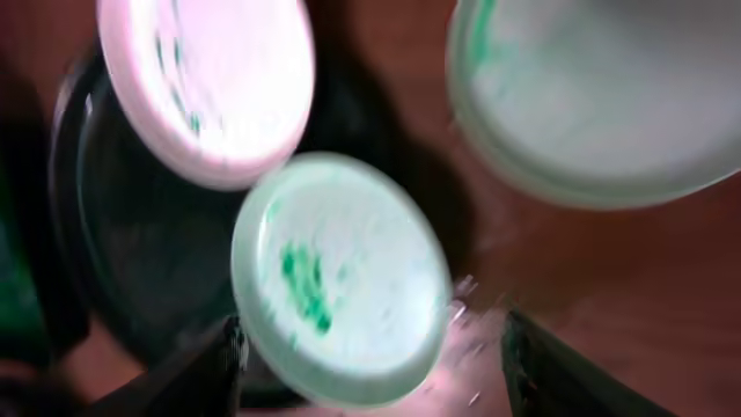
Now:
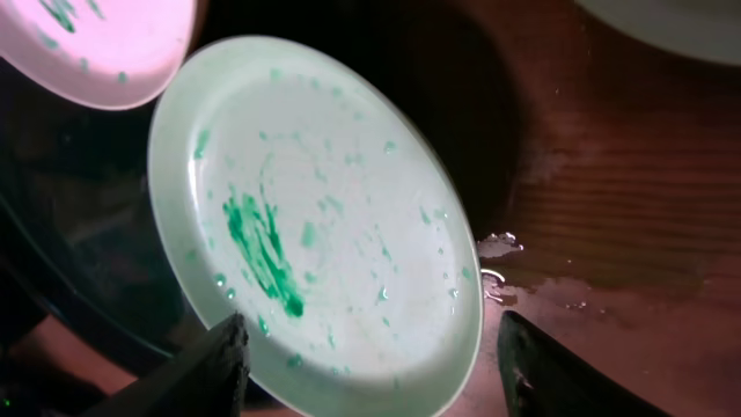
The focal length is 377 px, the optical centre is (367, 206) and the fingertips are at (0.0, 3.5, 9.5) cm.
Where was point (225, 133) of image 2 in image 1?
[294, 207]
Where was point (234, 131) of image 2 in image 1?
[301, 209]
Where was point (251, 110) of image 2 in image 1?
[316, 198]
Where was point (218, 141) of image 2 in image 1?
[288, 211]
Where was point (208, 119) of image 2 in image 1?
[285, 201]
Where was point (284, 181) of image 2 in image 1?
[330, 239]
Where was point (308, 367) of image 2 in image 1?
[328, 372]
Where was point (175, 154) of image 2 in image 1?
[255, 216]
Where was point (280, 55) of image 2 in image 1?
[342, 171]
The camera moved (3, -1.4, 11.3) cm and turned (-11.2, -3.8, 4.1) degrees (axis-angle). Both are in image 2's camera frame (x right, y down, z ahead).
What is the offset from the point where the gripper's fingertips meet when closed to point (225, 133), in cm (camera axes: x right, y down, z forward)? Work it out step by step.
Same point in image 1: (294, 207)
Lens distortion: small
With the camera's turn undone = (294, 207) rotated by (11.2, 3.8, -4.1) degrees = (316, 137)
Parallax in x = 316 − 225 = 91 px
Pixels from centre = 316 − 367 = -51 px
Depth = (focal length × move right − pixels from centre × move ahead) / parallax = (377 × 3 − (-51) × 11.3) / 91 = (1131 − (-576.3)) / 91 = 1707.3 / 91 = 18.8 cm
Right of the camera = (x − centre x) × depth / focal length = (225 − 367) × 18.8 / 377 = -7.1 cm
Down from the camera = (y − centre y) × depth / focal length = (133 − 206) × 18.8 / 377 = -3.6 cm
From the fingertips = (right, down, depth) − fingertips = (-7.1, -3.6, 18.8) − (0.0, 3.5, 9.5) = (-7.1, -7.1, 9.3) cm
If I closed now, would that point be between the fingertips? no
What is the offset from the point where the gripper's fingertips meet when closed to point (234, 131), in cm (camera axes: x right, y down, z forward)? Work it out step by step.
Same point in image 1: (301, 209)
Lens distortion: small
With the camera's turn undone = (301, 209) rotated by (11.2, 3.8, -4.1) degrees = (323, 139)
Parallax in x = 323 − 234 = 89 px
Pixels from centre = 323 − 367 = -44 px
Depth = (focal length × move right − pixels from centre × move ahead) / parallax = (377 × 3 − (-44) × 11.3) / 89 = (1131 − (-497.2)) / 89 = 1628.2 / 89 = 18.3 cm
Right of the camera = (x − centre x) × depth / focal length = (234 − 367) × 18.3 / 377 = -6.5 cm
Down from the camera = (y − centre y) × depth / focal length = (131 − 206) × 18.3 / 377 = -3.6 cm
From the fingertips = (right, down, depth) − fingertips = (-6.5, -3.6, 18.3) − (0.0, 3.5, 9.5) = (-6.5, -7.1, 8.8) cm
If I closed now, would that point be between the fingertips? no
